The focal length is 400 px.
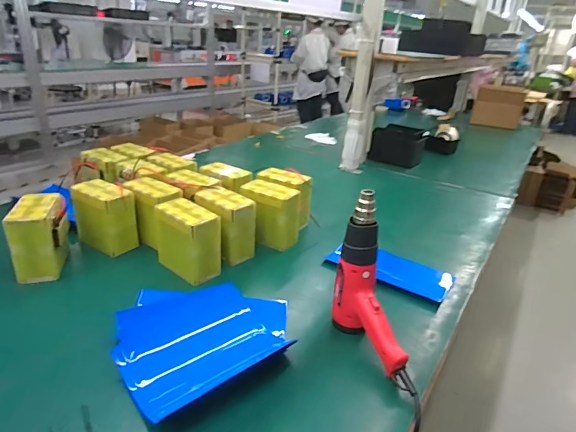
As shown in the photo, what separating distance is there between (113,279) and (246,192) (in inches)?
13.97

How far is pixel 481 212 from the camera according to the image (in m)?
1.232

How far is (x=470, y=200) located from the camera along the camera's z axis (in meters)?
1.363

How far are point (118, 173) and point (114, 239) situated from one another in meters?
0.260

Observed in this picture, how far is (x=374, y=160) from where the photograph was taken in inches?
69.06

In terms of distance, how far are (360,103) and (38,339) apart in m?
1.237

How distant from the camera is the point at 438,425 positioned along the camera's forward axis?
1.378 metres

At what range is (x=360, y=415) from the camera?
0.589 metres

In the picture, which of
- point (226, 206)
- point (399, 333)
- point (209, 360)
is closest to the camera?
point (209, 360)

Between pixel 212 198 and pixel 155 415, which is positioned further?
pixel 212 198

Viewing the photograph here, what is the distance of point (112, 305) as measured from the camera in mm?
827

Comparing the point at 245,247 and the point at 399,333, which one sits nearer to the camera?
the point at 399,333

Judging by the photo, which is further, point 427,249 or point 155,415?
point 427,249

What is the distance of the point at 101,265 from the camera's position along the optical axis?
3.111 ft

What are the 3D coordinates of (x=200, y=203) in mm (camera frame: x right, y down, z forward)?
(-201, -30, 944)

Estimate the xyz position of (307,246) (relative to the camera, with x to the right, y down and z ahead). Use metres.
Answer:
(0.052, 0.081, 1.072)

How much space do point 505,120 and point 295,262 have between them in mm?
2180

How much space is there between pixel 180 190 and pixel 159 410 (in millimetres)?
564

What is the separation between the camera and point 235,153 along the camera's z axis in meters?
1.711

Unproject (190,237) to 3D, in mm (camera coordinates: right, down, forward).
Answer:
(-194, 44, 817)

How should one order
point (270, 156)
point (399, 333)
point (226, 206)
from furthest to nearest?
point (270, 156) > point (226, 206) > point (399, 333)

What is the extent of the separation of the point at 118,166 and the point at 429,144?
4.576ft

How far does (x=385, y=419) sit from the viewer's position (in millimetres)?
578
